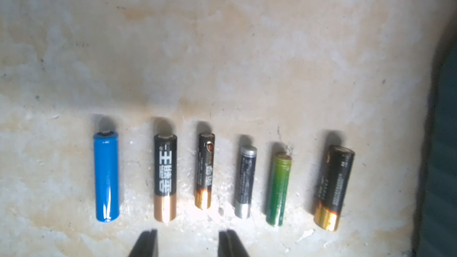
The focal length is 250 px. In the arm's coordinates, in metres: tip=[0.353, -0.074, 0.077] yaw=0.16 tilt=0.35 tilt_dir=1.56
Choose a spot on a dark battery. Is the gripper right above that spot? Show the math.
Dark battery: at (207, 138)
Spot straight below the gripper: (189, 173)
Error right in the image ≈ 0.011 m
Error up in the image ≈ 0.024 m
Image right, in the arm's axes = (cos(yaw), sin(yaw)) = (cos(0.16), sin(0.16)) = (0.987, 0.159)
Image up, in the arm's axes = (-sin(yaw), cos(yaw)) = (-0.159, 0.987)
Move = error right × image right + error up × image up = 0.011 × (0.987, 0.159) + 0.024 × (-0.159, 0.987) = (0.007, 0.025) m
Goal = tip + move = (0.353, -0.074) + (0.007, 0.025) = (0.360, -0.049) m
Length of the move = √(0.007² + 0.025²) = 0.026 m
Lined up (within 0.02 m)? 0.026 ≥ 0.02, so no
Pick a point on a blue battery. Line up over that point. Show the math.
Blue battery: at (105, 138)
Spot straight below the gripper: (189, 173)
Error right in the image ≈ -0.046 m
Error up in the image ≈ 0.026 m
Image right, in the arm's axes = (cos(yaw), sin(yaw)) = (cos(0.16), sin(0.16)) = (0.987, 0.159)
Image up, in the arm's axes = (-sin(yaw), cos(yaw)) = (-0.159, 0.987)
Move = error right × image right + error up × image up = -0.046 × (0.987, 0.159) + 0.026 × (-0.159, 0.987) = (-0.050, 0.018) m
Goal = tip + move = (0.353, -0.074) + (-0.050, 0.018) = (0.303, -0.056) m
Length of the move = √((-0.050)² + 0.018²) = 0.053 m
Lined up before moving (within 0.02 m)? 0.053 ≥ 0.02, so no
